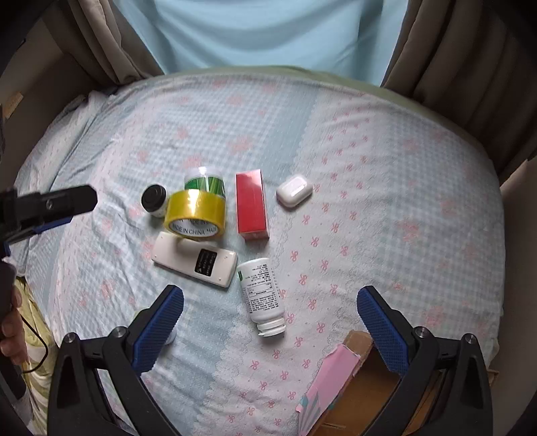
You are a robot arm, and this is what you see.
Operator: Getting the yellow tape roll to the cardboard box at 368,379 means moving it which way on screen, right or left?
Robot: right
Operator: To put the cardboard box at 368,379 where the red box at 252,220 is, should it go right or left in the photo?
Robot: left
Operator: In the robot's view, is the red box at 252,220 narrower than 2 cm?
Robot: No
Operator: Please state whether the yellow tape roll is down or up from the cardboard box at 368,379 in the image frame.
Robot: up
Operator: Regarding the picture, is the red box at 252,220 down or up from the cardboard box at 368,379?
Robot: up
